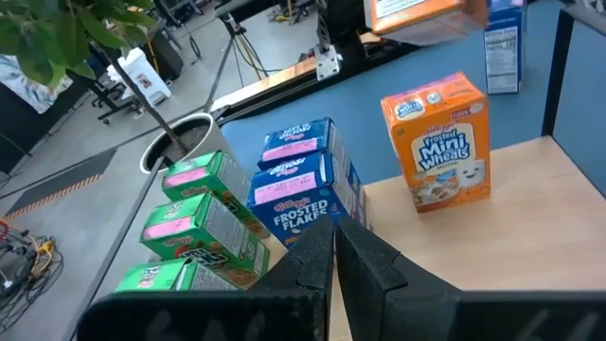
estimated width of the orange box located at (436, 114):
0.071 meters
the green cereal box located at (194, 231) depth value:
0.267 meters
